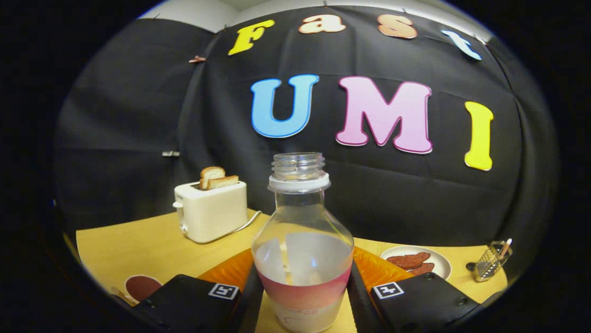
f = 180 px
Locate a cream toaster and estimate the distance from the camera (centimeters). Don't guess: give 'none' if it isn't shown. (210,211), 40 cm
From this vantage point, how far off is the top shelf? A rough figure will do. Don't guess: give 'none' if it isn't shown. none
